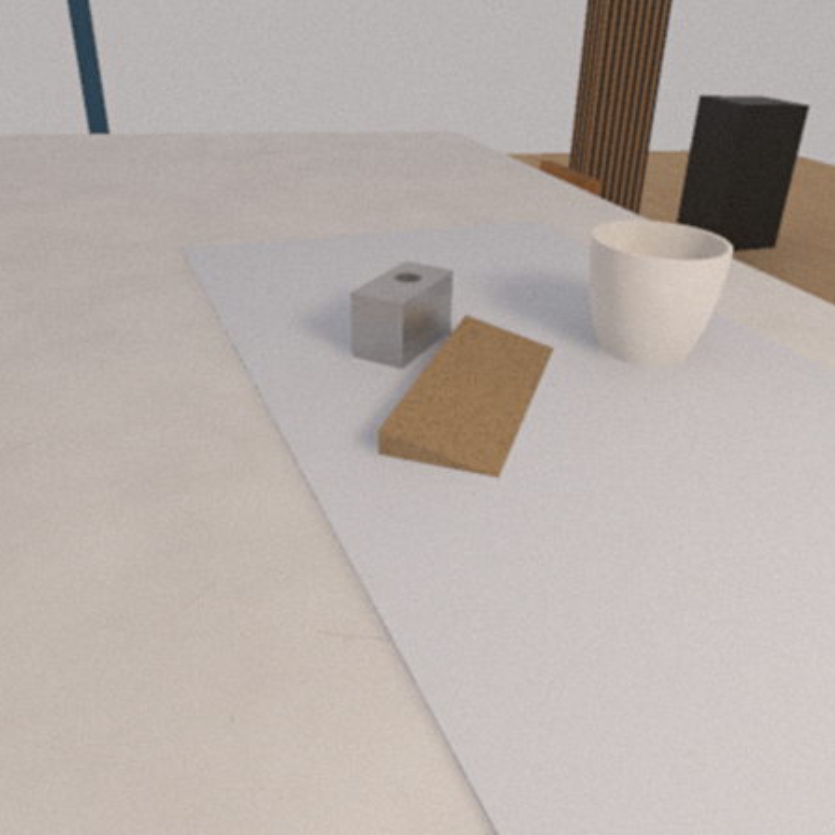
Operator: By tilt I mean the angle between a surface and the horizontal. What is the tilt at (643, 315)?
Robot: 79°
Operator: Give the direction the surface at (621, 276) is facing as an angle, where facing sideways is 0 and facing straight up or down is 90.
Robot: 4°
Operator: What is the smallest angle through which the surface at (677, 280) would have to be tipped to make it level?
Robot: 87°
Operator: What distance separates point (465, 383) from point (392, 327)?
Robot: 2 inches
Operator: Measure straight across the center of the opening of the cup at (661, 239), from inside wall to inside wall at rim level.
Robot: 3 inches
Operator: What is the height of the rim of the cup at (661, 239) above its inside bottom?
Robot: 3 inches
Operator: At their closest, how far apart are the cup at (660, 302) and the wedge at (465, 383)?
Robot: 1 inch
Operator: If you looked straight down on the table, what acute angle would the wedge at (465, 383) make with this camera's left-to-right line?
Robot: 72°
